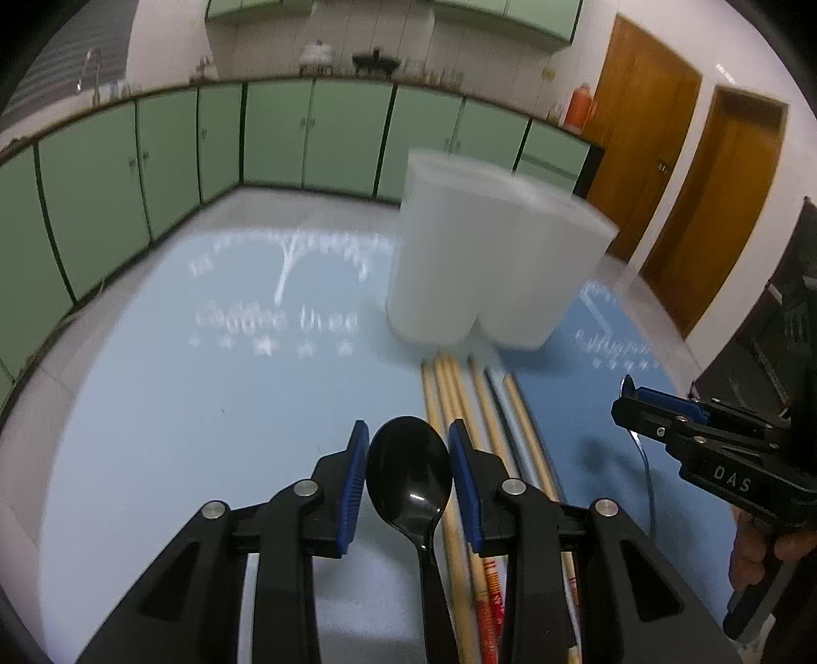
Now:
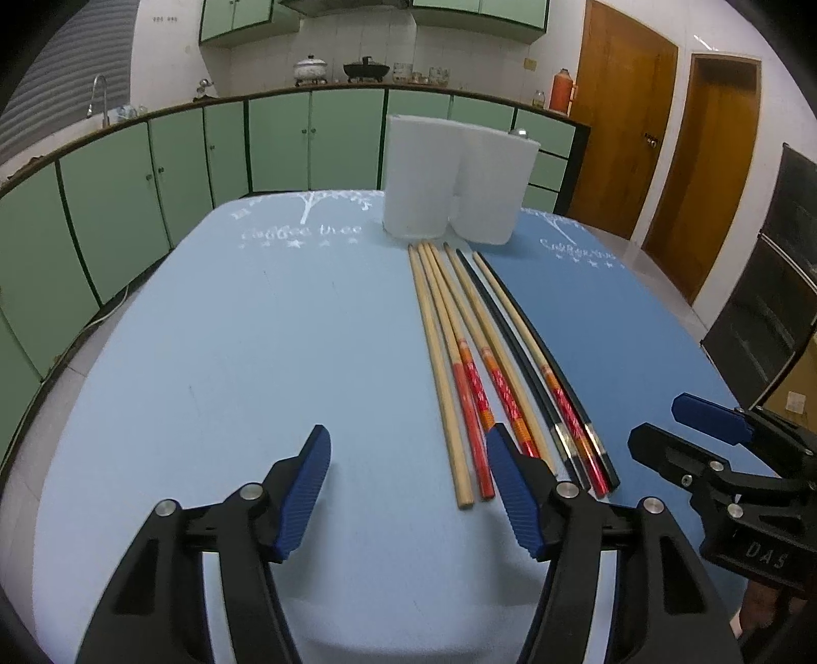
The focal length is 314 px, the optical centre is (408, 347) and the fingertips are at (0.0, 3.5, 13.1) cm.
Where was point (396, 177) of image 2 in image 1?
[415, 254]
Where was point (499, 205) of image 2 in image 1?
[545, 304]
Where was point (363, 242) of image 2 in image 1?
[360, 352]
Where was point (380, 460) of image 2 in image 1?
out of view
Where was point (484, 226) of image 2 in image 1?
[521, 328]
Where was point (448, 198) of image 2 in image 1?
[481, 292]
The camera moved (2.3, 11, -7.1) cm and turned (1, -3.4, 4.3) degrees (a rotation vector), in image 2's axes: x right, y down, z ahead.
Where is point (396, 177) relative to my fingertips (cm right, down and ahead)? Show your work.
Match in image 1: (415, 254)
Lens distortion: too large to triangulate
Estimated depth ≈ 26.1 cm
Right of the camera ≈ -1.1 cm
Down from the camera ≈ -15.8 cm
From the fingertips = (right, down, depth) − fingertips = (-1.1, -15.8, 26.1) − (0.0, 3.5, 13.1) = (-1.1, -19.3, 13.0) cm
If I closed now, would that point be between the fingertips? no
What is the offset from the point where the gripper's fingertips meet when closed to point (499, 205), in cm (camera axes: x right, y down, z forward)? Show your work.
Match in image 1: (545, 304)
Lens distortion: too large to triangulate
Estimated depth ≈ 28.7 cm
Right of the camera ≈ 9.2 cm
Down from the camera ≈ -14.5 cm
From the fingertips = (right, down, depth) − fingertips = (9.2, -14.5, 28.7) − (0.0, 3.5, 13.1) = (9.2, -18.0, 15.6) cm
If I closed now, would that point be between the fingertips? no
